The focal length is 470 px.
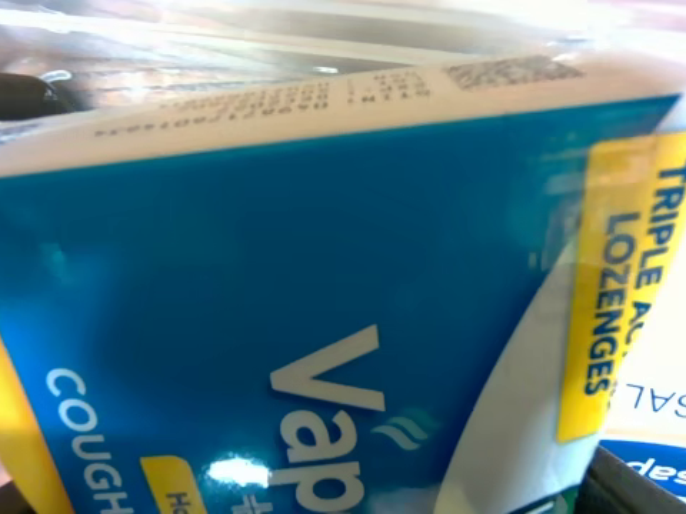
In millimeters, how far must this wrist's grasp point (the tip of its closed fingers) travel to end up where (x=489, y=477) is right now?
42

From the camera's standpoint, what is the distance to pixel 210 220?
4.2 cm

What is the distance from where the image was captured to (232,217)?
4.2 cm

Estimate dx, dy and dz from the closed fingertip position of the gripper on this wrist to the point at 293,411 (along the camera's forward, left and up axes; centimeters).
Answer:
(-4.2, 0.3, 1.7)

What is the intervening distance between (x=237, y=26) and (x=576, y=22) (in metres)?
0.110

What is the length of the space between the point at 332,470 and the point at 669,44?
159 millimetres

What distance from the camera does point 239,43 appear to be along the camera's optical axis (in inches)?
6.28

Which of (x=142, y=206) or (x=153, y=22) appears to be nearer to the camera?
(x=142, y=206)

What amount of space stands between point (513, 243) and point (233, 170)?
2.7cm

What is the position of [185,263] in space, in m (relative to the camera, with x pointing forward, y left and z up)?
(0.044, 0.015, -0.001)

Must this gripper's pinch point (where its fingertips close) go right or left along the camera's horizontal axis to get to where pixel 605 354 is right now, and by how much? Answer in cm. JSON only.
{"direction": "right", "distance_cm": 3.2}

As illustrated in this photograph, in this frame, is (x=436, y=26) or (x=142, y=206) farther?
(x=436, y=26)

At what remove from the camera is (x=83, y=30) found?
165 millimetres

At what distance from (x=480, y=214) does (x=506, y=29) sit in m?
0.130

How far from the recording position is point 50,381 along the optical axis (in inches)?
1.97

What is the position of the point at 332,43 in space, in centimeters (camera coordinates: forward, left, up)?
(15.6, 0.4, 7.2)

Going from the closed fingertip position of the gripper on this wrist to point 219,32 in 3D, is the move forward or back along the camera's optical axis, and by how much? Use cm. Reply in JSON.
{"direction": "forward", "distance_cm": 6.5}

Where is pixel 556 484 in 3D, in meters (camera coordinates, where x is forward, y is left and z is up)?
(0.061, -0.028, -0.030)

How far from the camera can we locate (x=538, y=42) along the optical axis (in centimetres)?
14.6

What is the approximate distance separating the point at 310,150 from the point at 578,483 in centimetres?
5.8

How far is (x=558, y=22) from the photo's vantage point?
0.473 ft

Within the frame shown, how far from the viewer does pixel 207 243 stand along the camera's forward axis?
1.70 inches

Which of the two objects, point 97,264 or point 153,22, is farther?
point 153,22

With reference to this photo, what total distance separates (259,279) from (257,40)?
13.9cm

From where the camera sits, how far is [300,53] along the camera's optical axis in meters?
0.158
